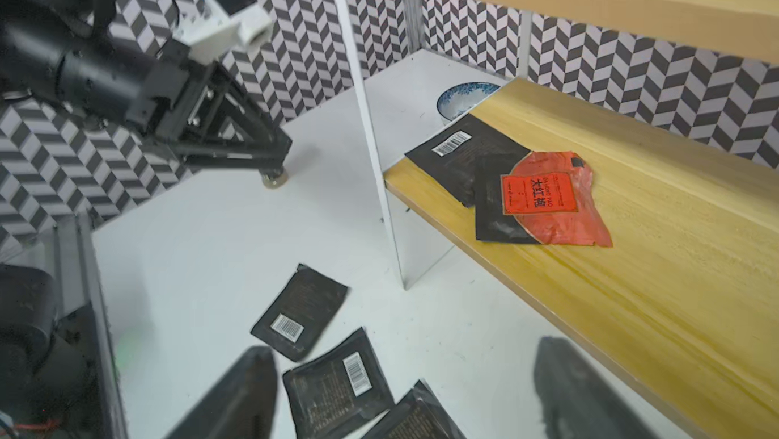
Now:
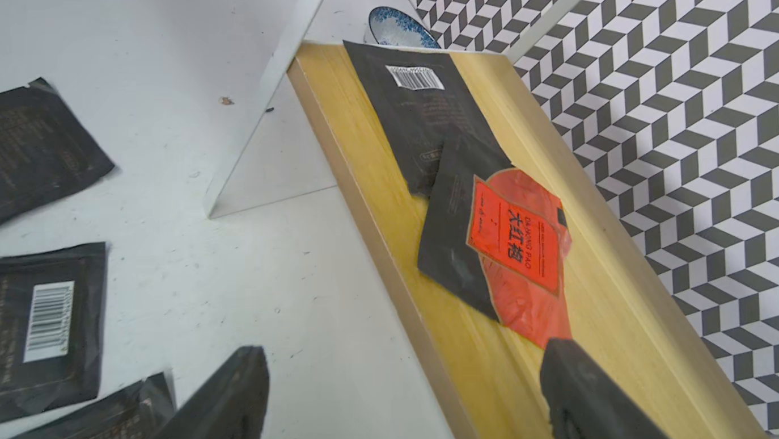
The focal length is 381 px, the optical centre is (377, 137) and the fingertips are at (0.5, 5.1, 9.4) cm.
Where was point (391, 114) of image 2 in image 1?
[442, 173]
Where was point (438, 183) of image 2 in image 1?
[477, 193]
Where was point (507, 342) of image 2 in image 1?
[551, 252]
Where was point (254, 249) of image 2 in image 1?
[437, 295]
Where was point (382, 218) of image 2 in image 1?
[454, 227]
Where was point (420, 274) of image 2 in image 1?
[483, 242]
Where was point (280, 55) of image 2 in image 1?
[379, 185]
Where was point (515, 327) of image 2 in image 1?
[555, 241]
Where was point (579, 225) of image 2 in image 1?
[612, 155]
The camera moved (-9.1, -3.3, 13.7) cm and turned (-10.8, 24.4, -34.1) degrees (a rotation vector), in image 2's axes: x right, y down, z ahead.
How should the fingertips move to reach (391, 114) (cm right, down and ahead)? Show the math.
Same point in image 1: (442, 173)
Lens distortion: small
Without the rotation = (442, 173) rotated by (10.8, -24.4, 34.1) degrees = (275, 87)
Shift in x = 275 − 391 = -116 px
Pixels from centre = 275 − 377 = -102 px
Depth = (focal length × move right − pixels from centre × move ahead) ÷ shift = (381 × (-9.1) − (-102) × 13.7) ÷ (-116) = (-3467.1 − (-1397.4)) ÷ (-116) = -2069.7 ÷ (-116) = 17.8 cm
Right of the camera = (x − centre x) × depth ÷ focal length = (391 − 377) × 17.8 ÷ 381 = 0.7 cm
Down from the camera = (y − centre y) × depth ÷ focal length = (114 − 137) × 17.8 ÷ 381 = -1.1 cm
From the fingertips = (right, down, depth) − fingertips = (0.7, -1.1, 17.8) − (0.5, 5.1, 9.4) = (0.2, -6.2, 8.4) cm
Is that point where the fingertips would close? no
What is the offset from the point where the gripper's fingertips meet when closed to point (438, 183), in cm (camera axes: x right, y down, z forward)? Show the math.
Same point in image 1: (477, 193)
Lens distortion: small
Without the rotation = (477, 193) rotated by (10.8, -24.4, 34.1) degrees = (294, 122)
Shift in x = 294 − 438 = -144 px
Pixels from centre = 294 − 377 = -83 px
Depth = (focal length × move right − pixels from centre × move ahead) ÷ shift = (381 × (-9.1) − (-83) × 13.7) ÷ (-144) = (-3467.1 − (-1137.1)) ÷ (-144) = -2330 ÷ (-144) = 16.2 cm
Right of the camera ≈ 2.6 cm
Down from the camera ≈ 1.8 cm
From the fingertips = (right, down, depth) − fingertips = (2.6, 1.8, 16.2) − (0.5, 5.1, 9.4) = (2.1, -3.3, 6.8) cm
Is that point where the fingertips would close? no
